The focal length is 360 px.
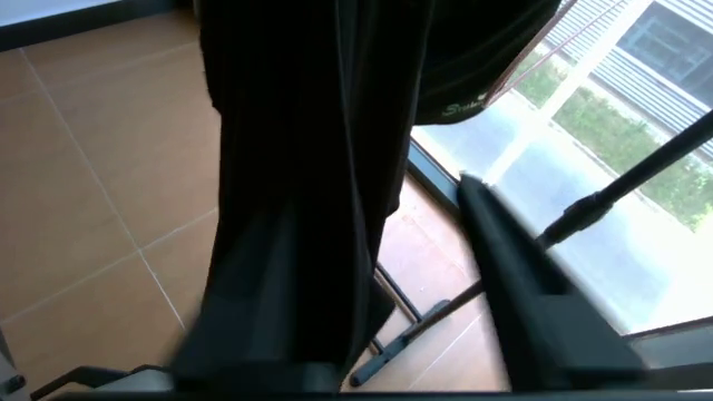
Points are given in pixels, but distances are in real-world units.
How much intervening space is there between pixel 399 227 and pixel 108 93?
1272 millimetres

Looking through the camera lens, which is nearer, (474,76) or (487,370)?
(474,76)

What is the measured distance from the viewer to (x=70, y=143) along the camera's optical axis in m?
1.296

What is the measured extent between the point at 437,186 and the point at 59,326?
1255 mm

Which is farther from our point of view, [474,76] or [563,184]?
[563,184]

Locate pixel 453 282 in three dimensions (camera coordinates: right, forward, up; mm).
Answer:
(332, 1222, -269)

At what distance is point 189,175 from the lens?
1300 mm

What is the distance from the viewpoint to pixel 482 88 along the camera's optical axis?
2.383 feet

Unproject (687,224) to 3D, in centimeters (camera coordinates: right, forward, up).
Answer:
(83.9, 90.2, -5.4)

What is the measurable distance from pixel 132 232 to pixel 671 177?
1549 millimetres

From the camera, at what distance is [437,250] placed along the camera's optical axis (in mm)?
1269

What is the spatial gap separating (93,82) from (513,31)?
1.586 meters

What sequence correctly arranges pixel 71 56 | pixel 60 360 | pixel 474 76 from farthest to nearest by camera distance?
pixel 71 56
pixel 60 360
pixel 474 76

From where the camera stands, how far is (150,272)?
3.694 ft

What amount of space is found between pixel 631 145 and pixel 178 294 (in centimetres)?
132.9

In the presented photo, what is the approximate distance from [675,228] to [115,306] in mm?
1580

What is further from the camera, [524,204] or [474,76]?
[524,204]

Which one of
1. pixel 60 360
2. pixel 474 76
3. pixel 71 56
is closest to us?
pixel 474 76

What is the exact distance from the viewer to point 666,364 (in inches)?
37.20

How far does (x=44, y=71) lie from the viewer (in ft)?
4.711

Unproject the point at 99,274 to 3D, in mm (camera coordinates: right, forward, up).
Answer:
(-791, 1100, -221)

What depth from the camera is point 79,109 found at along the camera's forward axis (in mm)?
1374

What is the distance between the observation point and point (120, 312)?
41.70 inches
